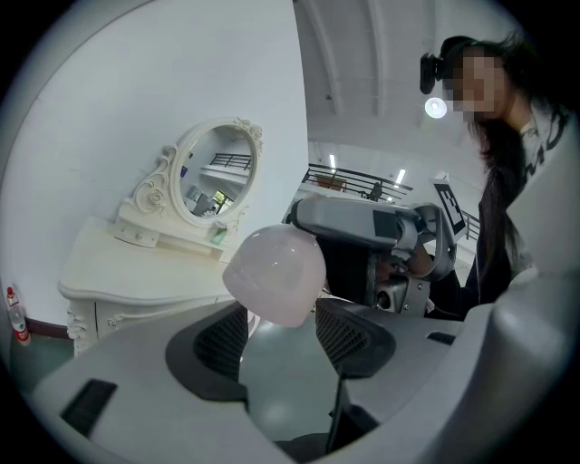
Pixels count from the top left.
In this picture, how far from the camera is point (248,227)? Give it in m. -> 1.045 metres
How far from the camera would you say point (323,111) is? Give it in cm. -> 362.5 centimetres
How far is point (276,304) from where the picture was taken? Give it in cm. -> 7.9 centimetres
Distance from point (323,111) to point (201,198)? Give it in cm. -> 509.1 centimetres
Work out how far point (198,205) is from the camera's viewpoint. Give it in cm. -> 66.8 centimetres
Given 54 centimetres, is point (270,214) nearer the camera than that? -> no
